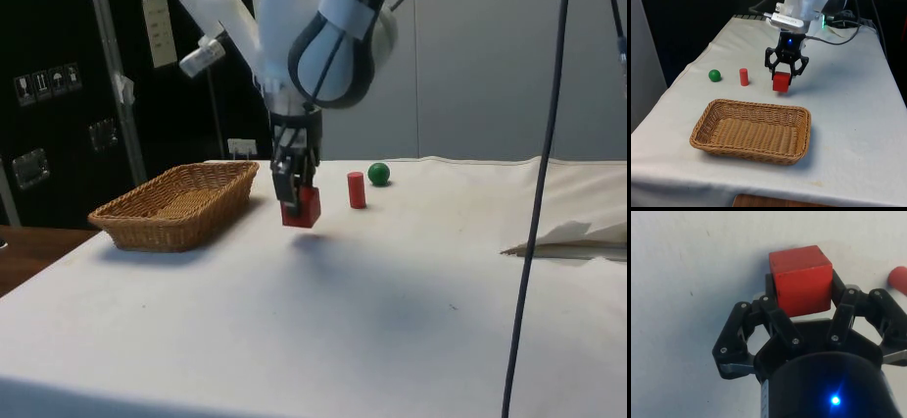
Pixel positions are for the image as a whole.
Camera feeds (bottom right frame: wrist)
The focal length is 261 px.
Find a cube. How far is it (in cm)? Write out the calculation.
Pixel: (801, 280)
Edge pixels: (775, 285), (832, 276)
Apparent size = √((832 − 775)² + (285 − 276)²) = 58 px
Actual size ≈ 4.6 cm
Depth = focal length × actual size / apparent size = 261 × 4.6 / 58 = 20.7 cm
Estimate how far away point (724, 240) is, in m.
0.267
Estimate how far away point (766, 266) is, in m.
0.291
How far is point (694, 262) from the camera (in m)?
0.274
